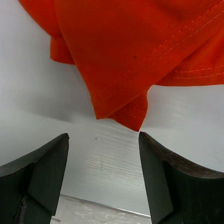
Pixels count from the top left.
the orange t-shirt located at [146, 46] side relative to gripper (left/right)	right
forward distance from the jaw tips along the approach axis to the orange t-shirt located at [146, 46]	0.6 in
